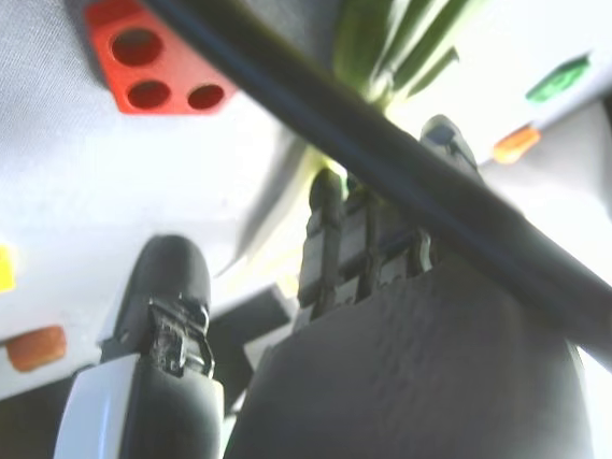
Operator: Can you tell how far the point at column 185, row 90 is from the camera?
Robot: From the lens, the point at column 185, row 90 is about 11.5 centimetres away.
Operator: how far between the point at column 278, row 142 and the point at column 185, row 90
Robot: The estimated distance from the point at column 185, row 90 to the point at column 278, row 142 is 7.7 centimetres.
Operator: Roughly how far is the point at column 20, row 135 from the point at column 161, row 113 in the actual scene?
Robot: The segment joining the point at column 20, row 135 and the point at column 161, row 113 has a length of 4.4 centimetres.
Operator: Which is the more distant of the point at column 20, row 135 and the point at column 278, row 142?
Robot: Looking at the point at column 20, row 135 and the point at column 278, row 142, the one further back is the point at column 278, row 142.
Operator: Answer this for the image: the point at column 161, row 113 closer to the camera than the point at column 73, row 217?
Robot: Yep.
